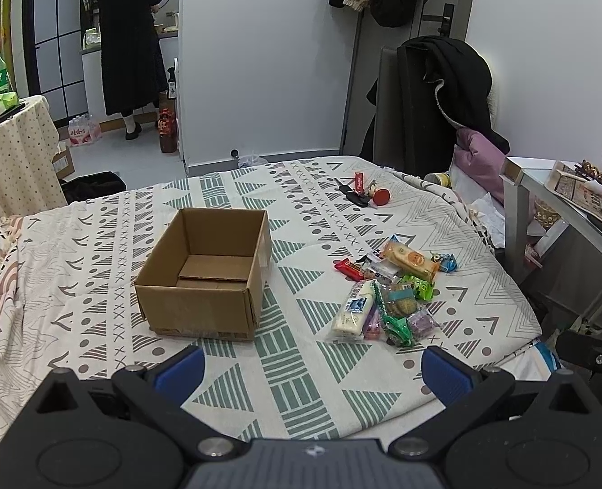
Say which is more distant from the camera: the spot at [325, 6] or the patterned bedspread near [299, 363].
The spot at [325, 6].
Between the long white bar near [353, 305] and the orange packet near [409, 258], which is at greater depth?
The orange packet.
What distance separates the draped chair near [434, 103] from the camera?
91.1 centimeters.
